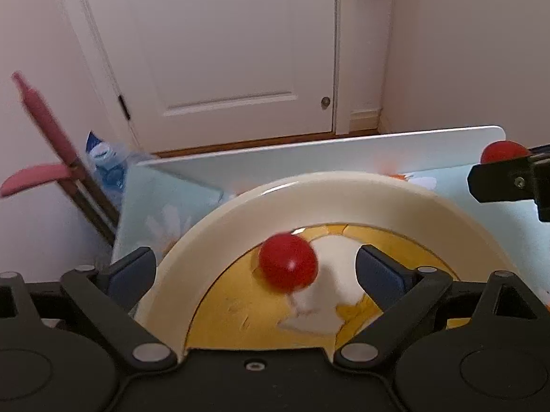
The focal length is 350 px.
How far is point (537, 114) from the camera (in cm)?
46.0
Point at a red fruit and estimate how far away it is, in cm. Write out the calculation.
Pixel: (287, 262)
Endpoints: (263, 274), (312, 249)
Size in pixels = √((312 − 263)² + (274 − 249)²) = 55 px
True size ≈ 3.0 cm
Depth = focal length × true size ÷ size in pixels = 350 × 3.0 ÷ 55 = 19.1 cm
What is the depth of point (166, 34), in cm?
103.6
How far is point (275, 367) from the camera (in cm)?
5.8
